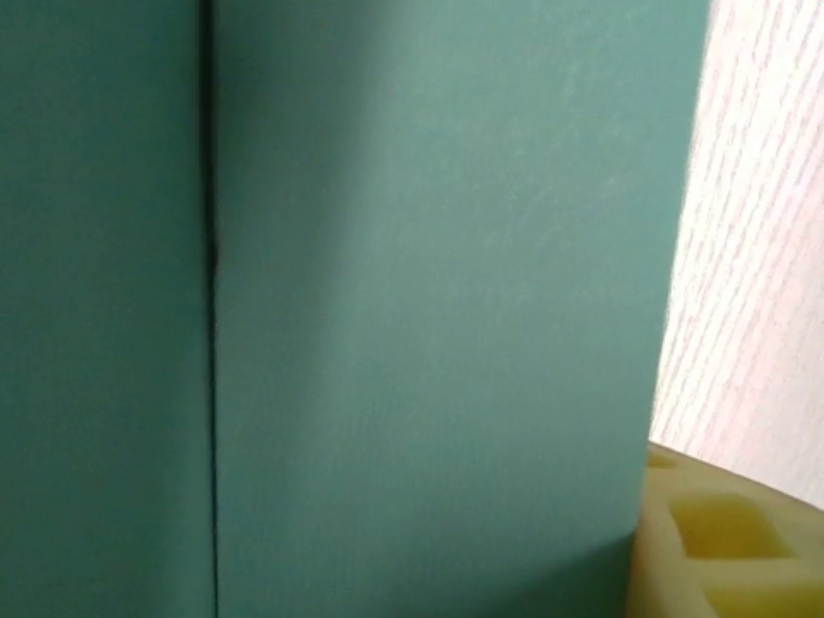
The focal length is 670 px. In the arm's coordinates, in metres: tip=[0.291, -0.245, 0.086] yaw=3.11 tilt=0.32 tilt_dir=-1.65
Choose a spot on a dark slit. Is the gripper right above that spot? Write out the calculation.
Dark slit: pixel (211, 238)
Spot straight below the gripper: (417, 469)
Gap right in the image: about -0.017 m
Gap up in the image: about 0.038 m
Image right, in the arm's axes = (cos(yaw), sin(yaw)) = (cos(3.11), sin(3.11)) = (-1.000, 0.032)
Image up, in the arm's axes = (-sin(yaw), cos(yaw)) = (-0.032, -1.000)
Move = gap right * image right + gap up * image up = -0.017 * (-1.000, 0.032) + 0.038 * (-0.032, -1.000) = (0.016, -0.039) m
Goal = tip + move = (0.291, -0.245) + (0.016, -0.039) = (0.307, -0.284) m
Distance to move = sqrt(0.016^2 + (-0.039)^2) = 0.042 m
Lined up (within 0.02 m)? 0.042 >= 0.02, so no
